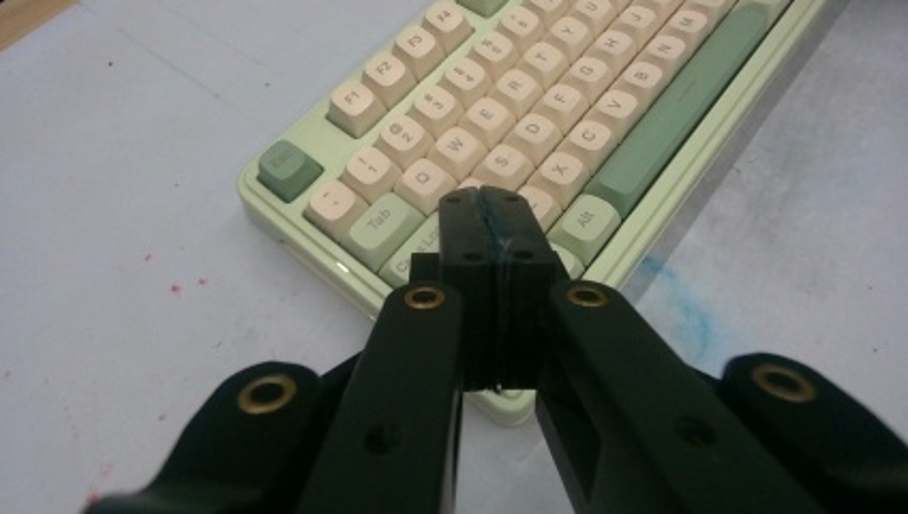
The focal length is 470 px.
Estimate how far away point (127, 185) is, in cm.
22.7
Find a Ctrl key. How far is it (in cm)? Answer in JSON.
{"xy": [288, 168], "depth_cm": 17.3}
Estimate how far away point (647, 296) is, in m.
0.17
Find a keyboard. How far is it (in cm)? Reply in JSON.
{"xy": [572, 101], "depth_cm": 18.2}
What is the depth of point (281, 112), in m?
0.24
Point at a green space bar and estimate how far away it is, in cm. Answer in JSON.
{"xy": [626, 176], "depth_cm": 16.6}
